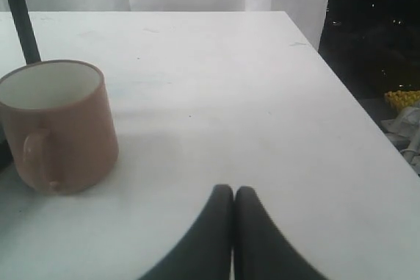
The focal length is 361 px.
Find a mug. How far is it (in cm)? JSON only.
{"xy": [59, 125], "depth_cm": 28.4}
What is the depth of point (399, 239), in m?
0.311
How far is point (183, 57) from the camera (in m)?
0.572
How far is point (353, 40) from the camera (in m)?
2.388
